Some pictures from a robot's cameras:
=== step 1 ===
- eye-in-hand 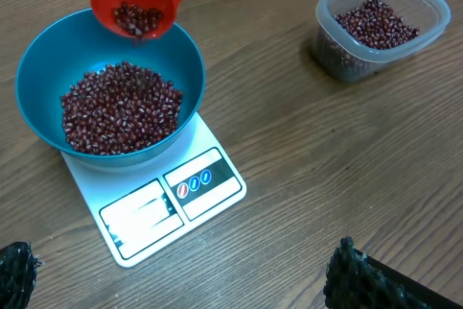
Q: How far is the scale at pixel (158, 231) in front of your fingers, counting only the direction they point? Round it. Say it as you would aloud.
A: Seventeen centimetres
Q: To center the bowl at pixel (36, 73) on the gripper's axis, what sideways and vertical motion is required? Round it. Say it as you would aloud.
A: Fourteen centimetres to the left, then one centimetre up
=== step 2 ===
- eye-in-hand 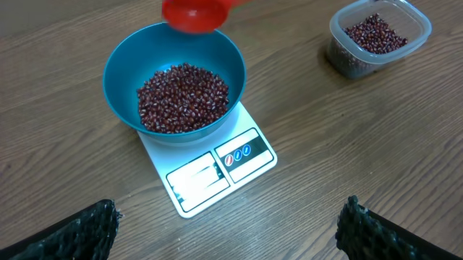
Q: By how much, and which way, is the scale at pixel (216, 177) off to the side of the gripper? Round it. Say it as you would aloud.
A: Two centimetres to the left
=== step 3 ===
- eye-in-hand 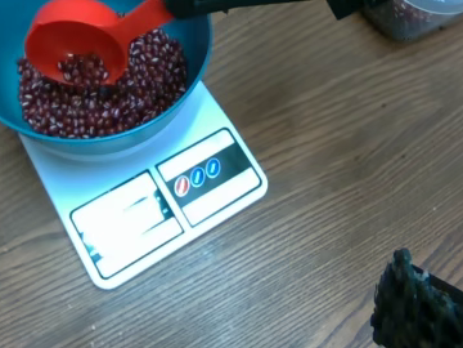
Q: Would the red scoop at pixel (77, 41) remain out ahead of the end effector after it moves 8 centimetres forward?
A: Yes
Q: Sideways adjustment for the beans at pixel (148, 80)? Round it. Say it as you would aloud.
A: Three centimetres to the left
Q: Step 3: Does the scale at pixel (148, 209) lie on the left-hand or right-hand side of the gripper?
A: Left
